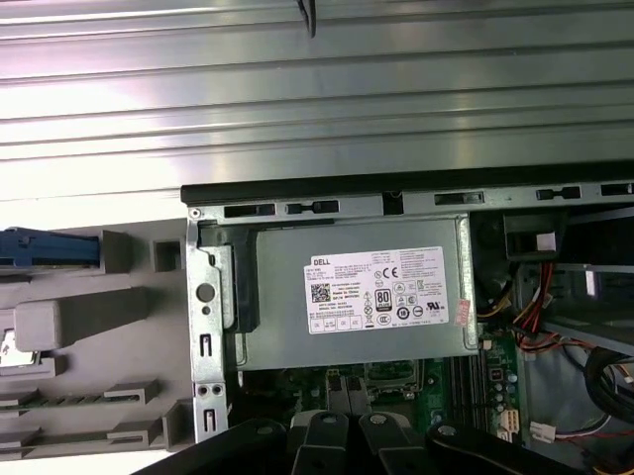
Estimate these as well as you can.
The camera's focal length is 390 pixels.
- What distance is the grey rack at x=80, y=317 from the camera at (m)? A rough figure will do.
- ~0.25m.
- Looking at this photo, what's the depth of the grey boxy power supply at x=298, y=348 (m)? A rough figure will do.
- ~0.21m.
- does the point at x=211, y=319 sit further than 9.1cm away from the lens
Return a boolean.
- True
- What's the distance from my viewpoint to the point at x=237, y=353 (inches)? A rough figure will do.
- ~8in.
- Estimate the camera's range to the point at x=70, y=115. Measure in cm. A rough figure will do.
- ~38cm.
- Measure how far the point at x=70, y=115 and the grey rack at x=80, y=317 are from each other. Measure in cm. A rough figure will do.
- ~23cm.
